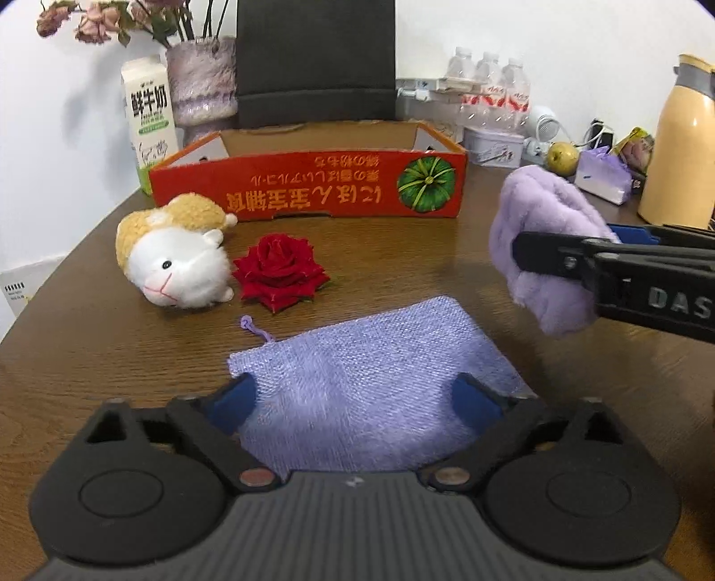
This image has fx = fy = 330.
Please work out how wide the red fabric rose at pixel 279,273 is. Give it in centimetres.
approx. 5.2 centimetres
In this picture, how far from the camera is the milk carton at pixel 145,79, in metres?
approx. 0.344 metres
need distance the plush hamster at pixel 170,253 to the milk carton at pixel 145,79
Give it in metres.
approx. 0.393 metres
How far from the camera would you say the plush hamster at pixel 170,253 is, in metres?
approx. 0.186 metres
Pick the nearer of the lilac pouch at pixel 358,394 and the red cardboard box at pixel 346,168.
the lilac pouch
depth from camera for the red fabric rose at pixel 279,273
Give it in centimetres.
approx. 20.0 centimetres
